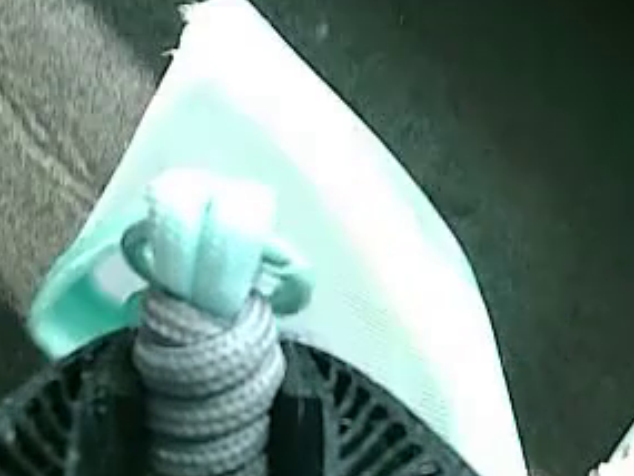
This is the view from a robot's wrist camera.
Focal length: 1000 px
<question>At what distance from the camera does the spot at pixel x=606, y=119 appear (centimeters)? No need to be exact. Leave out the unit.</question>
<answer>38</answer>
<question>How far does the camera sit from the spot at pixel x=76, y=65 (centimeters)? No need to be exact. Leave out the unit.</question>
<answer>35</answer>
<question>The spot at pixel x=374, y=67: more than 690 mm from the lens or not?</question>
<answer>no</answer>
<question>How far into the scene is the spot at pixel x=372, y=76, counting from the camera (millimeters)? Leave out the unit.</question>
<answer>368</answer>
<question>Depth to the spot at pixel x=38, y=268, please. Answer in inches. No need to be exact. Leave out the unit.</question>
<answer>13</answer>
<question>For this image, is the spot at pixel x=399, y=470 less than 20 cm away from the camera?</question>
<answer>yes</answer>
